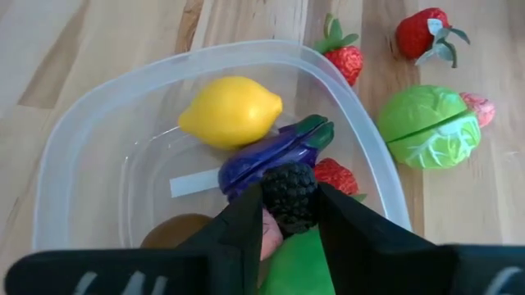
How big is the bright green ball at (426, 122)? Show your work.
Real span ~ 4.9 cm
Endpoints: (407, 88), (451, 166)
Span in pixels = sqrt((451 - 407)**2 + (166 - 88)**2) = 90 px
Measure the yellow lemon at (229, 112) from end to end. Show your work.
Real span ~ 4.5 cm
Endpoints: (199, 92), (264, 135)
Span in pixels = sqrt((264 - 199)**2 + (135 - 92)**2) = 78 px
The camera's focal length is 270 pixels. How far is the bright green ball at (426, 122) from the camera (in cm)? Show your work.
Depth = focal length * real span / span in pixels = 270 * 4.9 / 90 = 14.7 cm
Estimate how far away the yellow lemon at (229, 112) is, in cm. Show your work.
Depth = focal length * real span / span in pixels = 270 * 4.5 / 78 = 15.6 cm
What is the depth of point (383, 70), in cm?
19.1
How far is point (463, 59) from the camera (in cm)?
19.0
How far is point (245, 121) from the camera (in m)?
0.145
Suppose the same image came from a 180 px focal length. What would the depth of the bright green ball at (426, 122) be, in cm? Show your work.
Depth = focal length * real span / span in pixels = 180 * 4.9 / 90 = 9.8 cm
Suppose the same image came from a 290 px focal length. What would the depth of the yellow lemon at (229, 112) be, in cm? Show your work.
Depth = focal length * real span / span in pixels = 290 * 4.5 / 78 = 16.7 cm
